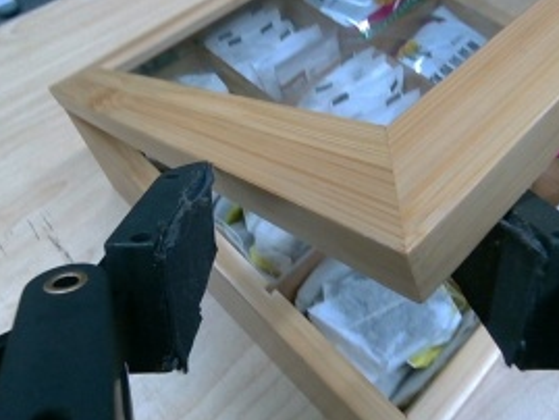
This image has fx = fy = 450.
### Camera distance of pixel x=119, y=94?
0.202 m

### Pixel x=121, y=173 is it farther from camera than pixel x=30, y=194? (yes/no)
no

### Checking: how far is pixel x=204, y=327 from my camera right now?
0.248 m

